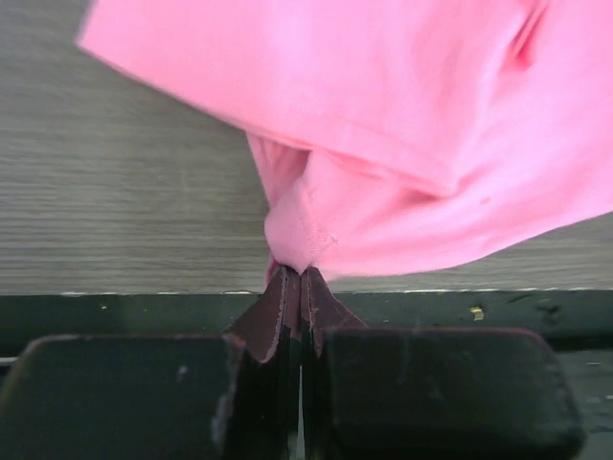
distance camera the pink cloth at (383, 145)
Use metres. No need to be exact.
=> Somewhere near 0.17 metres.
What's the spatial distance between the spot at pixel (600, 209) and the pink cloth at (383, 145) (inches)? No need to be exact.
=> Best guess: 6 inches.
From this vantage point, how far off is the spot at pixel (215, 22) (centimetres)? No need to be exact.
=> Its depth is about 15 centimetres.
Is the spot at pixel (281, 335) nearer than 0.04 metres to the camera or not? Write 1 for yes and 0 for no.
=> 0
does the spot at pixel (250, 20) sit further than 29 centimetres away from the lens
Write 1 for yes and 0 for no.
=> 0
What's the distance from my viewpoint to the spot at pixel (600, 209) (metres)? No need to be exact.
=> About 0.21 metres from the camera.
